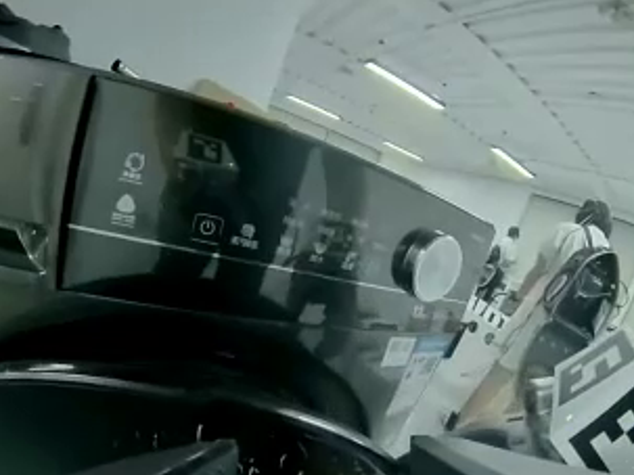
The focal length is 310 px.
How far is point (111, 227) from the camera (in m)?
0.17
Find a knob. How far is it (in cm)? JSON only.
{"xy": [425, 270], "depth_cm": 27.0}
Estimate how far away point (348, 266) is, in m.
0.25
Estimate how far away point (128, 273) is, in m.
0.18
